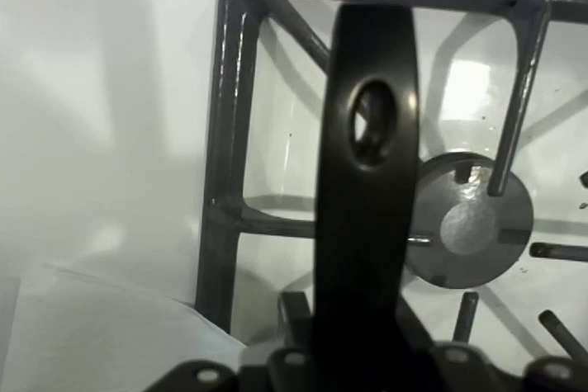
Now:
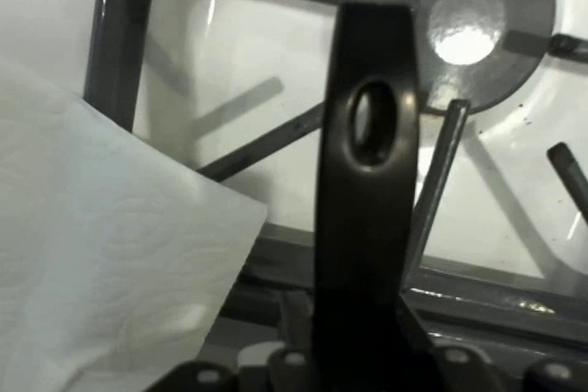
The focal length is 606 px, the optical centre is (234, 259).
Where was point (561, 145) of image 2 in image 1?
[549, 312]
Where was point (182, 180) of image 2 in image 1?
hidden
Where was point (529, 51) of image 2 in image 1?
[518, 241]
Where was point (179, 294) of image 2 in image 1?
out of view
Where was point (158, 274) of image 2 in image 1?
out of view
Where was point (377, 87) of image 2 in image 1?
moved
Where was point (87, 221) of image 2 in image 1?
out of view
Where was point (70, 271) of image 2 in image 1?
out of view
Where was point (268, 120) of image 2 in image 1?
hidden
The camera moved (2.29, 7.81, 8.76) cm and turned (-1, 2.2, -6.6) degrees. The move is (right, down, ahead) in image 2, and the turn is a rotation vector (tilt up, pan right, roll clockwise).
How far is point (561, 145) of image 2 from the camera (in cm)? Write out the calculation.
In image 1: (549, 312)
Lens distortion: small
Without the rotation = (549, 312) rotated by (1, -2.2, 6.6) degrees = (512, 334)
Shift in y = 334 − 145 = 189 px
Pixels from centre = 334 − 259 = 75 px
Depth = (focal length × move down − pixels from centre × move ahead) ÷ shift = (606 × 7.81 − 75 × 8.76) ÷ 189 = (4732.86 − 657) ÷ 189 = 4075.86 ÷ 189 = 21.6 cm
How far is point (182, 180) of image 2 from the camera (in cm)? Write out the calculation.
In image 1: hidden, so can't triangulate
Depth ≈ 20.4 cm
